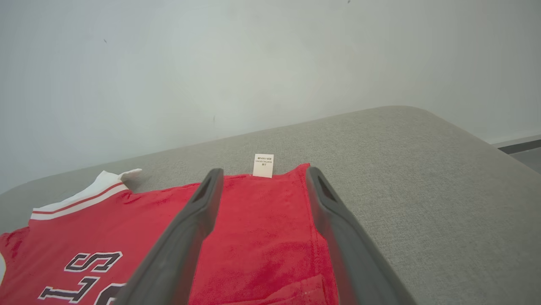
Which is closer to the camera if you compare the spot at pixel (324, 105) and the spot at pixel (291, 44)?
The spot at pixel (291, 44).
Give me the depth of the spot at pixel (134, 34).
46.6 cm.
Checking: how far is the spot at pixel (281, 18) from my camera right now?
46.1 cm.
